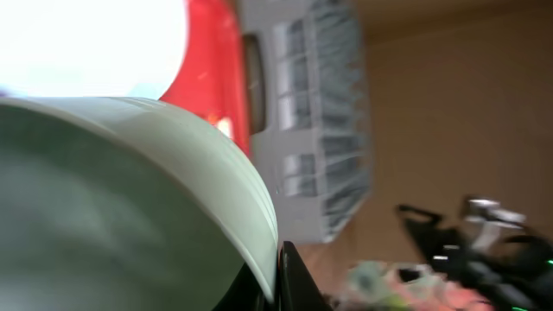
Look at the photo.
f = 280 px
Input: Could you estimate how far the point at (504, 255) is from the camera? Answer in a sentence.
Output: Relative to the camera, the point at (504, 255) sits at a depth of 392 millimeters.
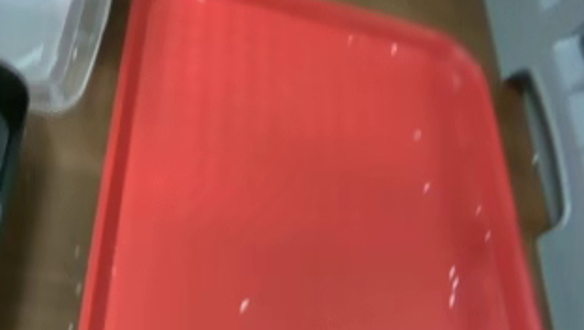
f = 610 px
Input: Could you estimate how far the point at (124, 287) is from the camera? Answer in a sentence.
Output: Relative to the camera, the point at (124, 287) sits at a depth of 336 millimeters.
